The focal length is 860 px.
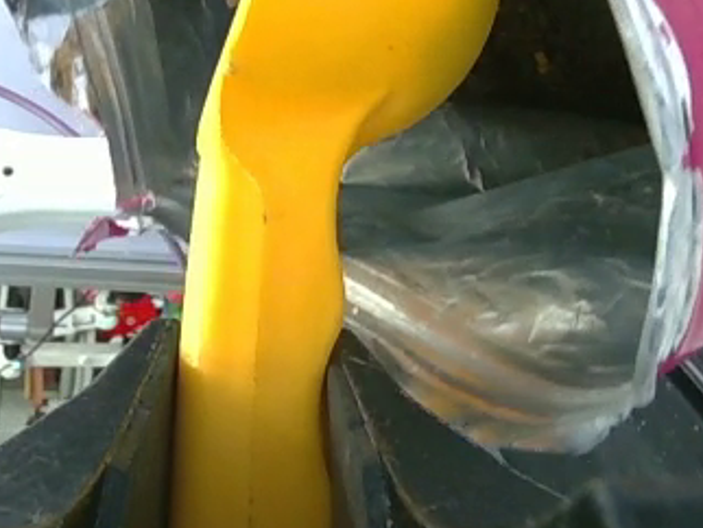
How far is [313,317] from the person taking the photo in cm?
12.4

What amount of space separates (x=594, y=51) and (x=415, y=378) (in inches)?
7.68

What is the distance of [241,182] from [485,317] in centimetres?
5.2

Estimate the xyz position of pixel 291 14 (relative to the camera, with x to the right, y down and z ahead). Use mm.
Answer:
(-9, -38, 128)

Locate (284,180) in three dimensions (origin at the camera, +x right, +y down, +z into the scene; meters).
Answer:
(-0.010, -0.013, 0.128)

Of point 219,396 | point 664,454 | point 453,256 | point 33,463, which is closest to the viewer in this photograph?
point 33,463

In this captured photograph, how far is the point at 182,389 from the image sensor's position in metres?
0.120

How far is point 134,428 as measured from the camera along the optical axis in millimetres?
92

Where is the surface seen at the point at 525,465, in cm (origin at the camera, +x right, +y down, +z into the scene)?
(10.0, 11.8, 51.8)

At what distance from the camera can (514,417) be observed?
0.134 m

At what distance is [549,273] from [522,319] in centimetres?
1.2

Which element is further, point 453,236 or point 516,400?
point 453,236

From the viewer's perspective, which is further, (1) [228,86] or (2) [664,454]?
(2) [664,454]

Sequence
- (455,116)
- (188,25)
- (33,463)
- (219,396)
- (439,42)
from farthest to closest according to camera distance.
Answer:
(455,116)
(188,25)
(439,42)
(219,396)
(33,463)

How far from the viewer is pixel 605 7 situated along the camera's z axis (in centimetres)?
29.9

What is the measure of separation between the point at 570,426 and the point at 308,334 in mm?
40

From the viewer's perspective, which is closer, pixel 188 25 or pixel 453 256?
pixel 453 256

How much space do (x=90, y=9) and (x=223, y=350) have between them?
104mm

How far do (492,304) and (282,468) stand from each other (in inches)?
2.16

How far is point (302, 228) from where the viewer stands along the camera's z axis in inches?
5.01

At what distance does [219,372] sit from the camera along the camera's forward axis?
11.9 centimetres

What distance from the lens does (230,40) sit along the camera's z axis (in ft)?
0.421

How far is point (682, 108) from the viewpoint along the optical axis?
0.106m
